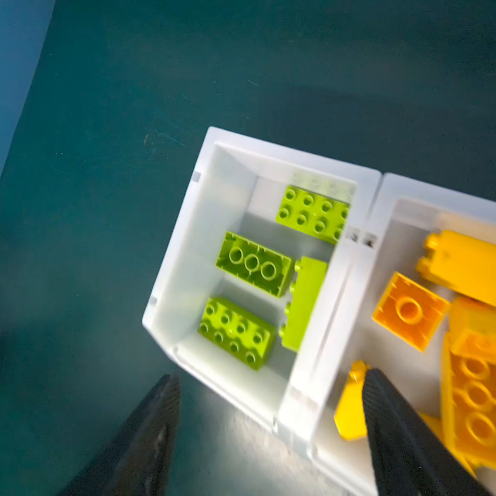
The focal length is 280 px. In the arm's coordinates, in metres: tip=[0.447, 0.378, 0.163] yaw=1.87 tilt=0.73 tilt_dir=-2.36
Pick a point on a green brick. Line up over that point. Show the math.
Green brick: at (260, 265)
Where the gripper would land: (302, 345)
Error right in the picture ≈ -0.046 m
Error up in the picture ≈ 0.044 m
Picture right, in the arm's axes = (cos(yaw), sin(yaw)) = (cos(1.87), sin(1.87)) = (-0.295, 0.956)
Picture up, in the arm's axes = (-sin(yaw), cos(yaw)) = (-0.956, -0.295)
Move = error right · picture right + error up · picture up = -0.046 · (-0.295, 0.956) + 0.044 · (-0.956, -0.295) = (-0.028, -0.057) m
Target = tip + move = (0.447, 0.378) + (-0.028, -0.057) = (0.419, 0.321) m
Distance to move = √((-0.028)² + (-0.057)²) = 0.064 m
Lined up before the move (within 0.02 m)? 0.064 ≥ 0.02, so no
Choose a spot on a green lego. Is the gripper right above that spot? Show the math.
Green lego: at (230, 326)
Where the gripper would land: (302, 345)
Error right in the picture ≈ -0.076 m
Error up in the picture ≈ -0.003 m
Picture right, in the arm's axes = (cos(yaw), sin(yaw)) = (cos(1.87), sin(1.87)) = (-0.295, 0.956)
Picture up, in the arm's axes = (-sin(yaw), cos(yaw)) = (-0.956, -0.295)
Move = error right · picture right + error up · picture up = -0.076 · (-0.295, 0.956) + (-0.003) · (-0.956, -0.295) = (0.025, -0.072) m
Target = tip + move = (0.447, 0.378) + (0.025, -0.072) = (0.472, 0.306) m
Distance to move = √(0.025² + (-0.072)²) = 0.076 m
Lined up (within 0.02 m)? 0.076 ≥ 0.02, so no
